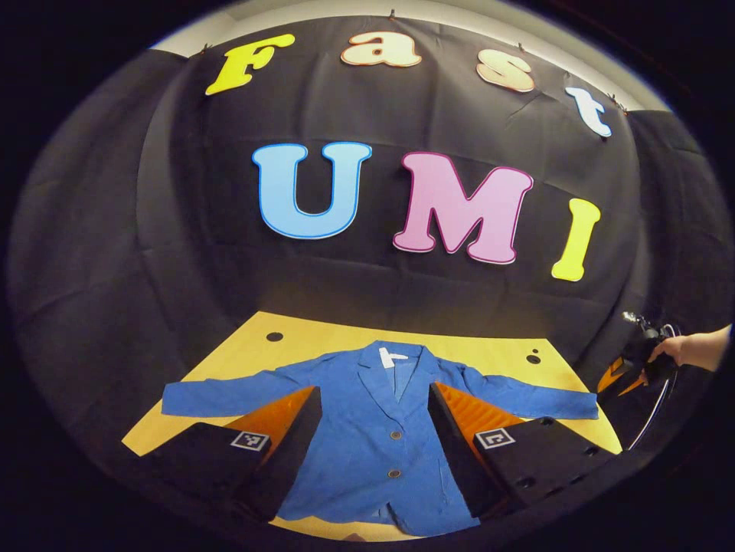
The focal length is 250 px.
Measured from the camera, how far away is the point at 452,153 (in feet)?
1.718

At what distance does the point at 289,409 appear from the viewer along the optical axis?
0.347 ft

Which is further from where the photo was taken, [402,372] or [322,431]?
[402,372]

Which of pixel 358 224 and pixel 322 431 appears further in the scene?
pixel 358 224

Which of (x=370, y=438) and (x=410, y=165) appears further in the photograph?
(x=410, y=165)

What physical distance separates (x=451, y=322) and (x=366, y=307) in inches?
11.09

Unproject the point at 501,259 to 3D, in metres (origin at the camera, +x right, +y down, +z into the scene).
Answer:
(0.381, -0.056, 0.627)

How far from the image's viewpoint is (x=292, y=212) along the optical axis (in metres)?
0.654

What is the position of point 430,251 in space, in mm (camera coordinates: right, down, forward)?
(173, -76, 654)

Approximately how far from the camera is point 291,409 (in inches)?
4.16

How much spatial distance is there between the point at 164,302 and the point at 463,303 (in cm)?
101.3

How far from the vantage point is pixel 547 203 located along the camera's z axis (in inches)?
20.65

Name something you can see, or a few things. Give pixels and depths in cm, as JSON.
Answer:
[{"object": "blue jacket", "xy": [372, 437], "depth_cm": 37.9}, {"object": "yellow counter", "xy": [242, 353], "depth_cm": 59.0}]

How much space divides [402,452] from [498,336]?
1.910 ft

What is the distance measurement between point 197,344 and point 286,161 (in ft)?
2.629

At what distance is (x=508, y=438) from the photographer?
60mm

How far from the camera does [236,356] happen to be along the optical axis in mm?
574

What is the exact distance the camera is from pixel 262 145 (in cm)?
56.8
